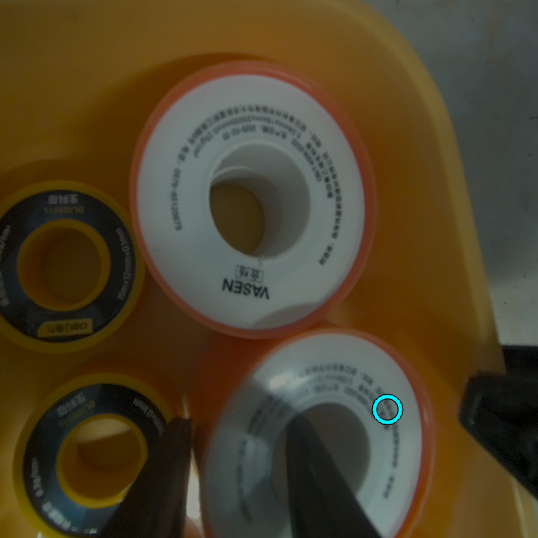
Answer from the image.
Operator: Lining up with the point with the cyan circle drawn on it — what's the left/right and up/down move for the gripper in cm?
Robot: To line the gripper up with the point with the cyan circle drawn on it, it should move 4.0 centimetres right and 0.9 centimetres up.
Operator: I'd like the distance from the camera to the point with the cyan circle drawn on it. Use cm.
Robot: The distance from the camera to the point with the cyan circle drawn on it is 9.2 centimetres.
